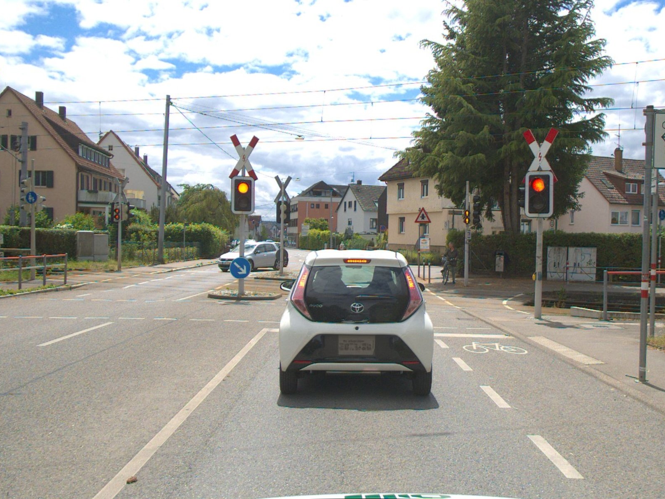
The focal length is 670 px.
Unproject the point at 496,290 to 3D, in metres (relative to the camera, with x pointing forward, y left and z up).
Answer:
(25.07, -6.18, -1.49)

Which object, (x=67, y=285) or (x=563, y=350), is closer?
(x=563, y=350)

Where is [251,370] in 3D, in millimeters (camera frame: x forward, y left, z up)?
(8223, 983, -1403)

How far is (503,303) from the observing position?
67.8 ft

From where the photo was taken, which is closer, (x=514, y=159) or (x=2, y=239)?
(x=514, y=159)

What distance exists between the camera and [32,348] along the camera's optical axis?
9933 millimetres

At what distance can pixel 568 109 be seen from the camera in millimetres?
29021

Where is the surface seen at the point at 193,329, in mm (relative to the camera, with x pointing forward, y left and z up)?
(12067, 2464, -1363)

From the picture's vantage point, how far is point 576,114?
98.5ft

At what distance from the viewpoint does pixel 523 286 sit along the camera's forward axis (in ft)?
85.7

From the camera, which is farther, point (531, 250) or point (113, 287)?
point (531, 250)

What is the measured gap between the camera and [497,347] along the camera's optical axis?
34.4 feet

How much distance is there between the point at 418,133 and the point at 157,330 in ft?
63.8

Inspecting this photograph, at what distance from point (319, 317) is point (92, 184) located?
58309 millimetres

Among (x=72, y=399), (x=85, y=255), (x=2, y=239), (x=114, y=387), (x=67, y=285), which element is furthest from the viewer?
(x=85, y=255)

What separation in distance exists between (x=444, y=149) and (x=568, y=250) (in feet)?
21.9

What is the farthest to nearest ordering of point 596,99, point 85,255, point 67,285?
1. point 85,255
2. point 596,99
3. point 67,285

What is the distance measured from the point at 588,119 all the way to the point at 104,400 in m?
24.7

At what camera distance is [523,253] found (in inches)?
1149

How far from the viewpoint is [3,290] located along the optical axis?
20.5 metres

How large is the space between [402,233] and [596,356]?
4892 cm

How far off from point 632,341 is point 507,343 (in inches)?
80.9

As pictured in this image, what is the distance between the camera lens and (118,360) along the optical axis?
8988 mm
